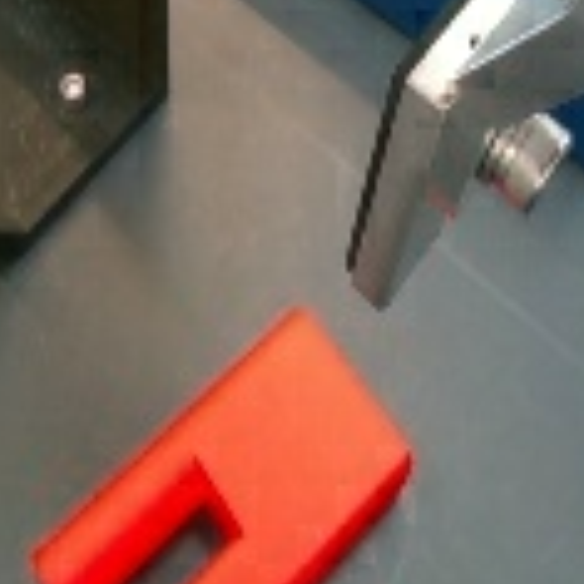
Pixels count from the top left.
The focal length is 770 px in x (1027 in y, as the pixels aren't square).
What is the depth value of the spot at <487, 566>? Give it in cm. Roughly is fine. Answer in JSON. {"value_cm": 24}
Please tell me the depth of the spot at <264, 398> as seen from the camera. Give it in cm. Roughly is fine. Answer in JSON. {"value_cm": 23}
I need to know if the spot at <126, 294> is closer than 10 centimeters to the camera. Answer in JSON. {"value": false}
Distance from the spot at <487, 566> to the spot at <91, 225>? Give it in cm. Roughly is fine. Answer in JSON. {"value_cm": 15}
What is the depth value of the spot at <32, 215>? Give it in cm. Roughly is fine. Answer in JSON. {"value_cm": 27}
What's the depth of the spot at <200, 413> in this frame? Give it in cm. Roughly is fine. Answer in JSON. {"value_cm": 23}
